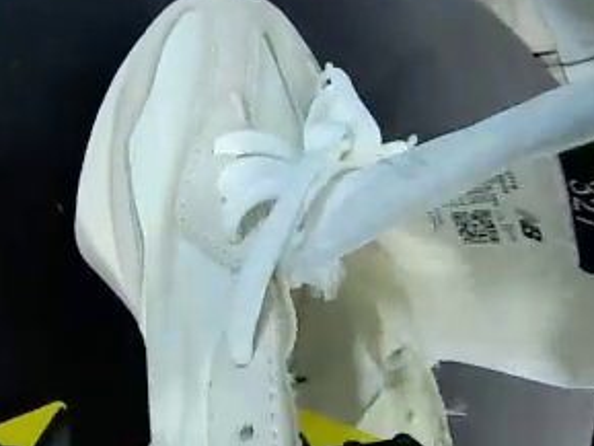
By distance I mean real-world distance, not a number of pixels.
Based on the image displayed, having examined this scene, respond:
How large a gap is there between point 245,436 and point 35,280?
4.26 inches

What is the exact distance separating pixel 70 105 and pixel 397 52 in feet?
0.796

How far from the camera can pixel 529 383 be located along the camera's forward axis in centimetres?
37.4

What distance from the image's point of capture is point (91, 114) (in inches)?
6.42

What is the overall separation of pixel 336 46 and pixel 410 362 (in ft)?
0.704

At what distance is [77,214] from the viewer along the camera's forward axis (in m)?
0.142

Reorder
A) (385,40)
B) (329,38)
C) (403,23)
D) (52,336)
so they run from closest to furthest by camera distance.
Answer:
1. (52,336)
2. (329,38)
3. (385,40)
4. (403,23)

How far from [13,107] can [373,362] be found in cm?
16.0

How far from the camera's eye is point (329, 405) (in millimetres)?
112

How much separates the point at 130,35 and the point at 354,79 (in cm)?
14.4

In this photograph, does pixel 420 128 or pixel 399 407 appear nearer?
pixel 399 407

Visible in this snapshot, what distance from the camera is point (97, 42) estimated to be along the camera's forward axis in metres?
0.169

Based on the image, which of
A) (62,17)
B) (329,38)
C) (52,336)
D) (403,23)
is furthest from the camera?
(403,23)

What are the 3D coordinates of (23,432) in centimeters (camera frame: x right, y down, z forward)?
(-6.4, 5.2, 8.2)

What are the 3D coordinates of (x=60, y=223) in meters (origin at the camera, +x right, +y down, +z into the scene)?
(-0.089, -0.001, 0.148)

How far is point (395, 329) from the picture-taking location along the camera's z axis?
0.361ft

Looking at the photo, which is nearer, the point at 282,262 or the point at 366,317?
the point at 282,262

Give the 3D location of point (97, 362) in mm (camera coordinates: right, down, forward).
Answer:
(-75, 54, 148)

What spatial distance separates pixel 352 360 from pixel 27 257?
120 mm

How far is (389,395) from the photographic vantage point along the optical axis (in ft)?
0.358

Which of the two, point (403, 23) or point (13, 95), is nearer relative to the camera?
point (13, 95)

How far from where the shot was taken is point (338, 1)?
0.920 ft

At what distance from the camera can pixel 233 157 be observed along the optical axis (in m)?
0.105
